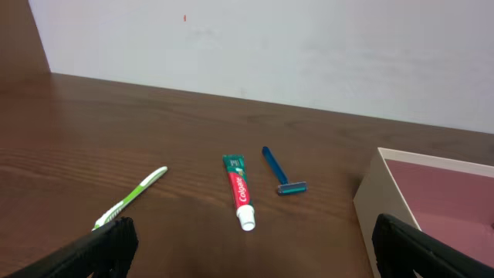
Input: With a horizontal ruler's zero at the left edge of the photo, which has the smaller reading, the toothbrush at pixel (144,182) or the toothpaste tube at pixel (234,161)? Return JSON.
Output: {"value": "the toothbrush"}
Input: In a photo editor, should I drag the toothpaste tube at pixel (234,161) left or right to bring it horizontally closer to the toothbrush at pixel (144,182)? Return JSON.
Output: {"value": "left"}
